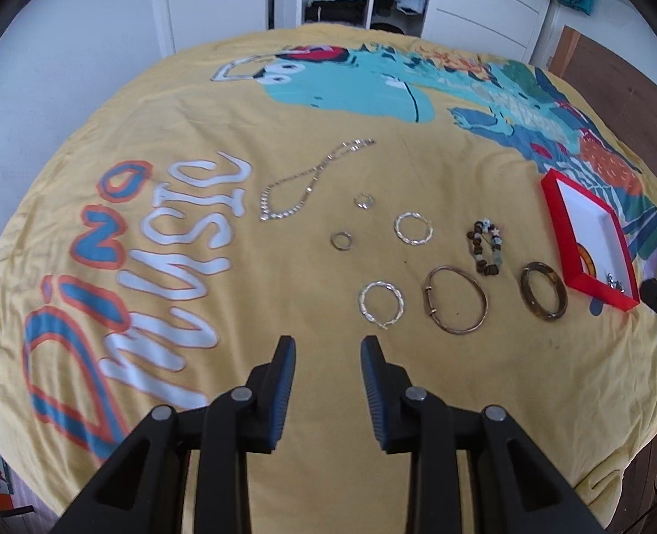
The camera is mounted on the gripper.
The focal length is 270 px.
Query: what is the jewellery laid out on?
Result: The jewellery is lying on a yellow printed cloth.
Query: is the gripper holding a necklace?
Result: No, it's holding nothing.
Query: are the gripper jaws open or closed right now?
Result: The gripper is open, with a gap between its two jaws.
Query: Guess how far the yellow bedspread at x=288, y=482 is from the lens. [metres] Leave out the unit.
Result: 0.142
